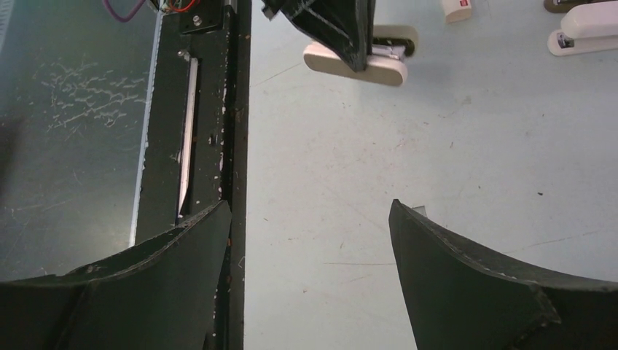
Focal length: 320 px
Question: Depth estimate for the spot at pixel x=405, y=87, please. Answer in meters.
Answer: about 0.376m

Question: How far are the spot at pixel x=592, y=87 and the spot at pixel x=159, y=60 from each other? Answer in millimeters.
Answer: about 553mm

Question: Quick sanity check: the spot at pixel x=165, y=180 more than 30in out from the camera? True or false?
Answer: false

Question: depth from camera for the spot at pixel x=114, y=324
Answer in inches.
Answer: about 2.5in

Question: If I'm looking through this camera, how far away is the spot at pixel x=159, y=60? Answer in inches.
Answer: about 18.8in

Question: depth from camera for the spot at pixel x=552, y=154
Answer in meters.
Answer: about 0.319m

